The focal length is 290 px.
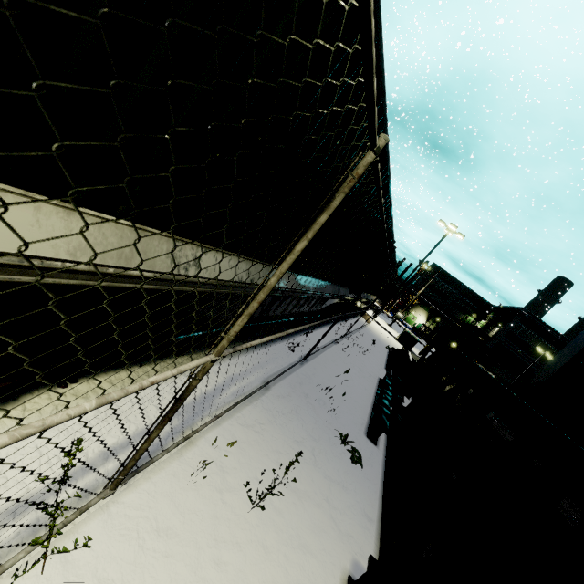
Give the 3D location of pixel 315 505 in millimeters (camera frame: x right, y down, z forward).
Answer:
(285, 2607, 3572)

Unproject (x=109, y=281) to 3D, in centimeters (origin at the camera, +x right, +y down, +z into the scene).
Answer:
(-115, -7, 185)

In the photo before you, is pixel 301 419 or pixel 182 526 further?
pixel 301 419

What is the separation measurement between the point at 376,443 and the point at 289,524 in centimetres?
347

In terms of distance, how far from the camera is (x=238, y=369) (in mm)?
4617

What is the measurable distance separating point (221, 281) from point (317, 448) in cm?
323

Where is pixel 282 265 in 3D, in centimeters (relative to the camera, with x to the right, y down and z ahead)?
(-6, -16, 178)

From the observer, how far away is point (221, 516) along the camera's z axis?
271 cm

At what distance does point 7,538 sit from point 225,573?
154 centimetres

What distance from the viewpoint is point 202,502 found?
270 cm

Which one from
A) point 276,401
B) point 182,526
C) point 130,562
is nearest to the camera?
point 130,562

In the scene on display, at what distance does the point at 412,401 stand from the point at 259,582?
259 inches

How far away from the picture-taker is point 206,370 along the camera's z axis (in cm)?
195

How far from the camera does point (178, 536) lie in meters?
2.35

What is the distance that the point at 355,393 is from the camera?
7703mm

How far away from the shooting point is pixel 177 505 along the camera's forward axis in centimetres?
254

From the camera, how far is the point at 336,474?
14.2ft

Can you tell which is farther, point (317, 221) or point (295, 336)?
point (295, 336)

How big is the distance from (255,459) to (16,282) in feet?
10.2

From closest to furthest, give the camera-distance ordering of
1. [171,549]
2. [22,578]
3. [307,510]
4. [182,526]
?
[22,578]
[171,549]
[182,526]
[307,510]

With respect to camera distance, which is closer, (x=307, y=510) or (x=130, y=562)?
(x=130, y=562)

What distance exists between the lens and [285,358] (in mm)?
6262

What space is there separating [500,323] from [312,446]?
63596 mm
